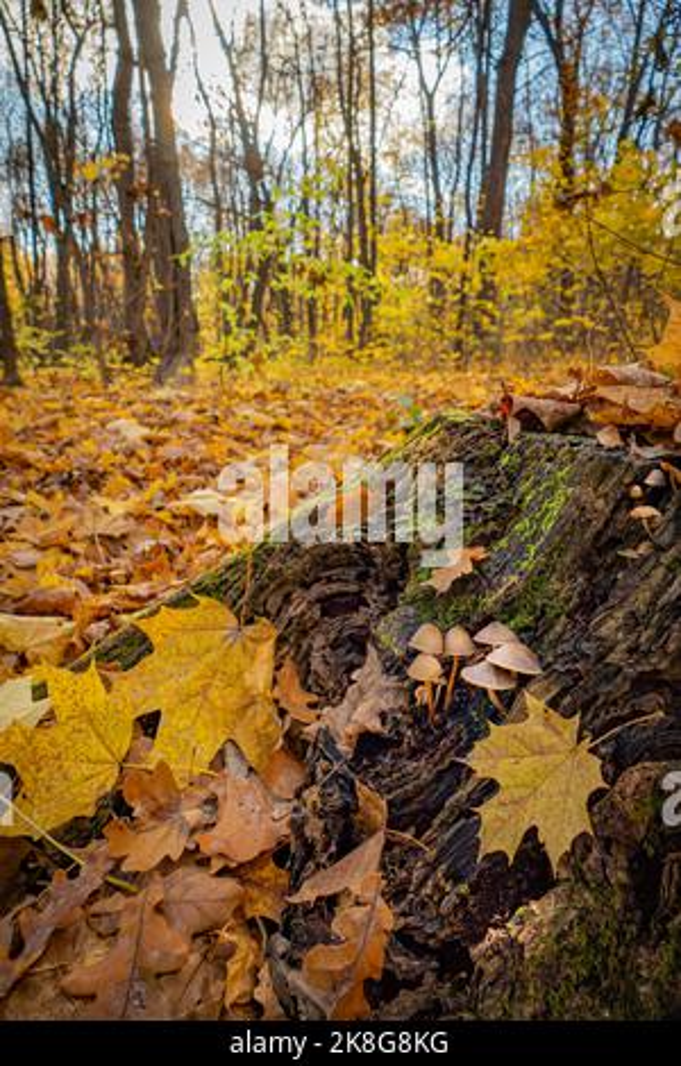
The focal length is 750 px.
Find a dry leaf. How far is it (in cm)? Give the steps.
Position in the image: (205, 686)
Edges: (187, 611), (255, 767)
Size in pixels = √((255 − 187)² + (767 − 611)²) = 170 px
Real size ≈ 10.1 cm
Depth = focal length × real size ÷ size in pixels = 750 × 10.1 ÷ 170 = 44.6 cm
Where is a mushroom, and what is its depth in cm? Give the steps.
Position in the image: (457, 654)
Edges: (446, 708), (461, 627)
Size in pixels = √((461 − 446)² + (708 − 627)²) = 82 px
Real size ≈ 4.6 cm
Depth = focal length × real size ÷ size in pixels = 750 × 4.6 ÷ 82 = 42.1 cm
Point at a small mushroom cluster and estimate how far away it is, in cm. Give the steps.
Position in the image: (477, 672)
Edges: (407, 670), (536, 658)
Size in pixels = √((536 − 407)² + (670 − 658)²) = 130 px
Real size ≈ 7.0 cm
Depth = focal length × real size ÷ size in pixels = 750 × 7.0 ÷ 130 = 40.4 cm
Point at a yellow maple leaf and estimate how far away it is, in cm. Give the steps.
Position in the image: (536, 781)
Edges: (511, 858), (543, 704)
Size in pixels = √((543 − 511)² + (858 − 704)²) = 157 px
Real size ≈ 7.4 cm
Depth = focal length × real size ÷ size in pixels = 750 × 7.4 ÷ 157 = 35.4 cm
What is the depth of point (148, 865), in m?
0.39
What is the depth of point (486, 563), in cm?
45.4
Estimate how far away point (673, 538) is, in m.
0.39
